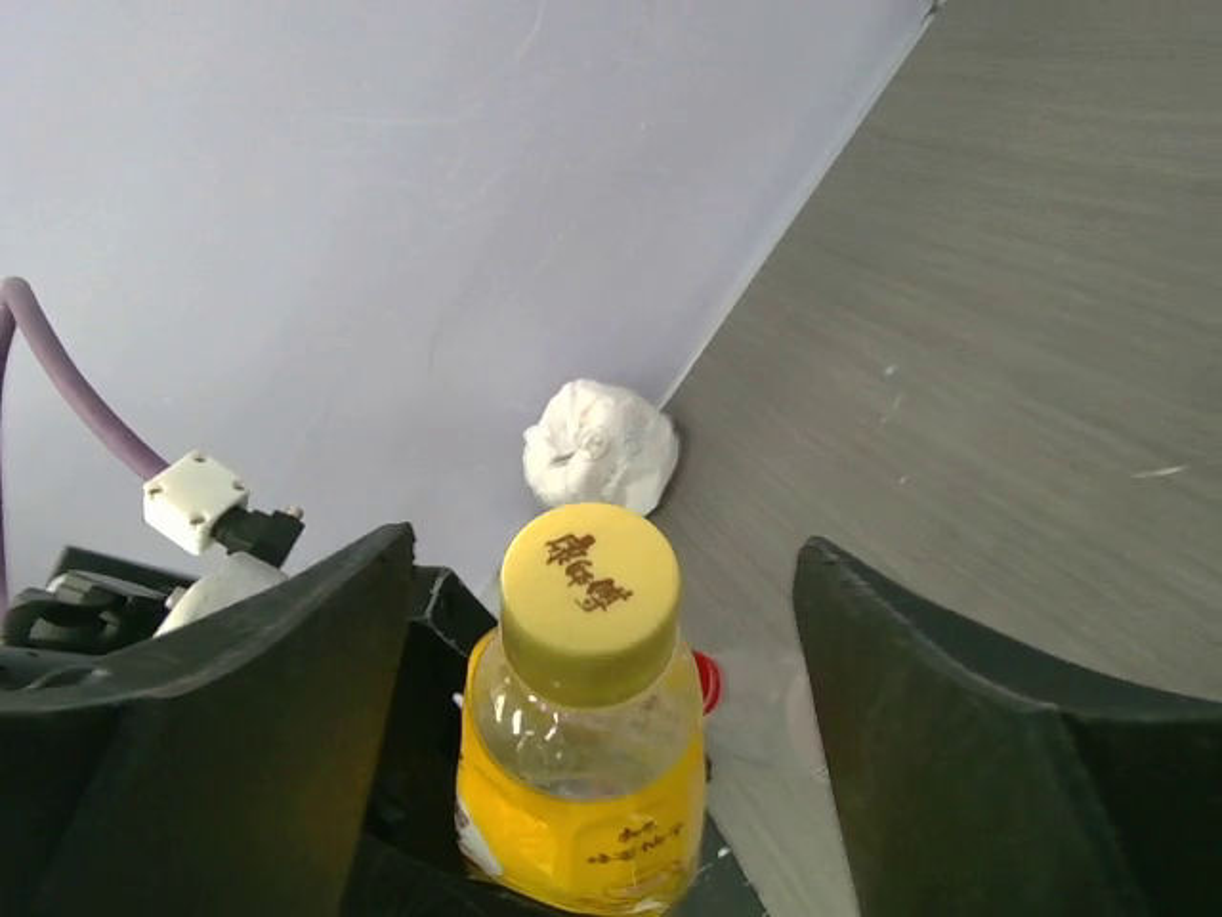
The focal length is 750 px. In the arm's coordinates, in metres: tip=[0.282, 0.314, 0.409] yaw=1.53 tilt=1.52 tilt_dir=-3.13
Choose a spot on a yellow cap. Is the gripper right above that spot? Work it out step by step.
Yellow cap: at (592, 568)
Where the gripper would land: (1172, 816)
Error right in the picture: about 0.012 m, after correcting for the viewing angle (in raw pixels, the point is left of the landing spot)
Error up in the picture: about -0.013 m, after correcting for the viewing angle (in raw pixels, the point is above the landing spot)
Picture right, in the arm's axes = (cos(yaw), sin(yaw)) = (cos(1.53), sin(1.53)) = (0.041, 0.999)
Picture up, in the arm's axes = (-sin(yaw), cos(yaw)) = (-0.999, 0.041)
Move = error right * picture right + error up * picture up = 0.012 * (0.041, 0.999) + (-0.013) * (-0.999, 0.041) = (0.013, 0.011) m
Goal = tip + move = (0.282, 0.314) + (0.013, 0.011) = (0.295, 0.325) m
Distance to move = sqrt(0.013^2 + 0.011^2) = 0.017 m
Lined up (within 0.02 m)? 0.017 < 0.02, so yes
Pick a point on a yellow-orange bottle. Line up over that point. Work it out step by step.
Yellow-orange bottle: at (583, 744)
Where the gripper would land: (1172, 816)
Error right in the picture: about -0.014 m
Error up in the picture: about -0.034 m, after correcting for the viewing angle (in raw pixels, the point is above the landing spot)
Picture right, in the arm's axes = (cos(yaw), sin(yaw)) = (cos(1.53), sin(1.53)) = (0.041, 0.999)
Picture up, in the arm's axes = (-sin(yaw), cos(yaw)) = (-0.999, 0.041)
Move = error right * picture right + error up * picture up = -0.014 * (0.041, 0.999) + (-0.034) * (-0.999, 0.041) = (0.033, -0.015) m
Goal = tip + move = (0.282, 0.314) + (0.033, -0.015) = (0.315, 0.299) m
Distance to move = sqrt(0.033^2 + (-0.015)^2) = 0.036 m
Already lined up (within 0.02 m)? 0.036 >= 0.02, so no
